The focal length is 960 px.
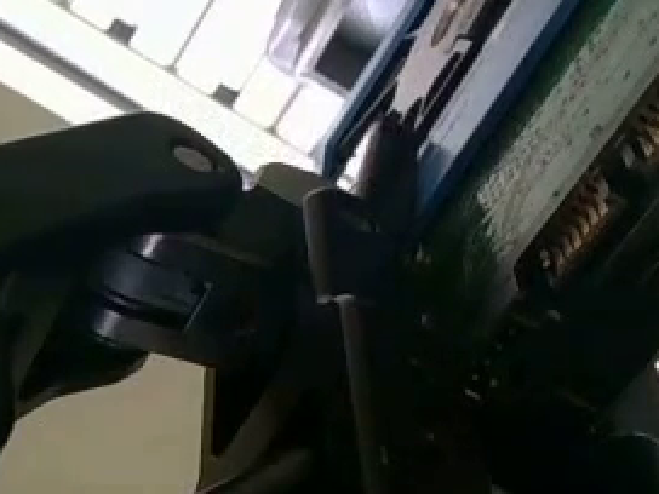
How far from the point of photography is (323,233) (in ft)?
0.384

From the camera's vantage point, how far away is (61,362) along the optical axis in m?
0.101

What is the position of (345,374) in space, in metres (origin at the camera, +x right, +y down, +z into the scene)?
(0.002, 0.012, 0.090)

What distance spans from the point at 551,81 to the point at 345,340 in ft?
0.156

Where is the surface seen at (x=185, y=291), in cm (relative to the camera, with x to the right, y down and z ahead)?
(-1.6, 0.5, 10.8)

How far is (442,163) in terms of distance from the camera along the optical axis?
0.136m

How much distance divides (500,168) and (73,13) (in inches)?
9.53

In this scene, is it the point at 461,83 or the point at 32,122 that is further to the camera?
the point at 32,122

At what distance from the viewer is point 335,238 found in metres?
0.117

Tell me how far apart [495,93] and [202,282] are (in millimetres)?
48

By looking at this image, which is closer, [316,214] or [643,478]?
[643,478]

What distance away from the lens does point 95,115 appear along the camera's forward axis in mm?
347

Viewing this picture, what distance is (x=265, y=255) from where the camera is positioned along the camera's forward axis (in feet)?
0.376

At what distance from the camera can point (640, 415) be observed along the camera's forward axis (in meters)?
0.116

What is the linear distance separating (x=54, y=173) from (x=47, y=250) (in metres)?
0.011

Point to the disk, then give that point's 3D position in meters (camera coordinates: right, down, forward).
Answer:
(657,56), at (0.035, -0.020, 0.099)

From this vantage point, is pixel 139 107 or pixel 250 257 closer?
pixel 250 257

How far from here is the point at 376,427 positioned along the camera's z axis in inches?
3.34
